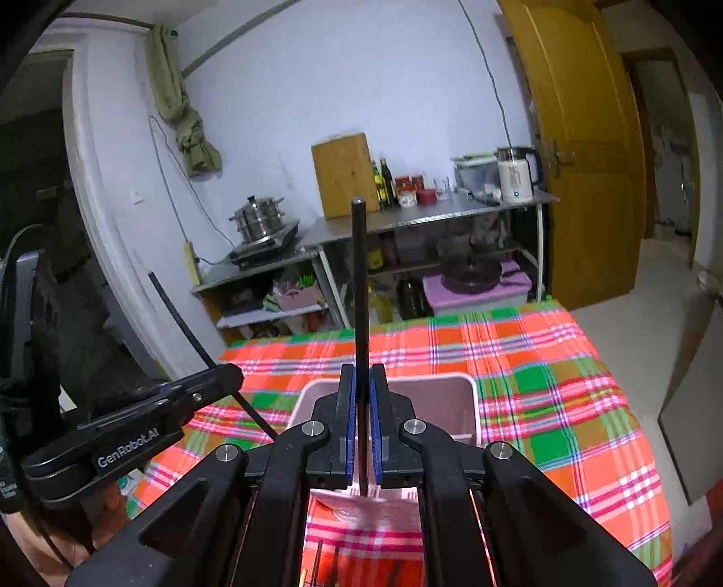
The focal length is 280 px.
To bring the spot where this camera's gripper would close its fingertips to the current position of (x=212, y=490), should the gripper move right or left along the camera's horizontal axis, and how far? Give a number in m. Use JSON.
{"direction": "left", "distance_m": 0.037}

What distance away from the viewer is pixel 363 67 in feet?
3.606

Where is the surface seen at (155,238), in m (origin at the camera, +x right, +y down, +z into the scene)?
(-0.984, -0.313, 1.053)

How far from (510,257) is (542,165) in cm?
58.5

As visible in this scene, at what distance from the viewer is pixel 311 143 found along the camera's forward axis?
1.341 meters

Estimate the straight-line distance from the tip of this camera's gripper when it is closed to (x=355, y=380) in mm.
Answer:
23

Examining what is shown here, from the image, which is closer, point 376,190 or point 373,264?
point 376,190

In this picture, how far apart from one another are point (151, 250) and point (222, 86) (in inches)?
42.62

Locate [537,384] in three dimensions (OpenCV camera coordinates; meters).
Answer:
(0.237, 0.109, 0.304)

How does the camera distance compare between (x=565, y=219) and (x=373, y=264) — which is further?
(x=373, y=264)

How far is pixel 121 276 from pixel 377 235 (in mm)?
1314

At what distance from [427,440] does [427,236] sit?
4.796 feet

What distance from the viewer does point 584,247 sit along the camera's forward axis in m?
1.105

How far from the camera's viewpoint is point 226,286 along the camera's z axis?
57.64 inches

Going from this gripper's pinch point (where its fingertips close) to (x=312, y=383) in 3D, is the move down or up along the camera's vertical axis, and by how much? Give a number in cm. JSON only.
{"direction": "down", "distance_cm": 3.8}

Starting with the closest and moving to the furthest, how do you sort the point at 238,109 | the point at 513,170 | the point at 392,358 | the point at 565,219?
the point at 392,358
the point at 513,170
the point at 565,219
the point at 238,109

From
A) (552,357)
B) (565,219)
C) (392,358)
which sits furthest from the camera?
(565,219)

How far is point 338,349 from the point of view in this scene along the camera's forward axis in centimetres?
52.1

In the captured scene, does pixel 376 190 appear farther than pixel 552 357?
Yes

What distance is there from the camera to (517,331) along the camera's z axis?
421mm

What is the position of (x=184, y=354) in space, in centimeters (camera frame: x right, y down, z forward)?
(-89.9, 26.3, 120.7)

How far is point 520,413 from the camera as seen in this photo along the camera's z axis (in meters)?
0.283

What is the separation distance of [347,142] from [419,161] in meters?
0.399

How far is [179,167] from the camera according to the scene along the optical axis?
1.188m

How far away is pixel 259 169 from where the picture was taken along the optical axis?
1.424 m

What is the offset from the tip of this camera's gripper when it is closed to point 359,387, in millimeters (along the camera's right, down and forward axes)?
(-1, -2, -20)

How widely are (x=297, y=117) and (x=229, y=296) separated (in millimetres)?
1092
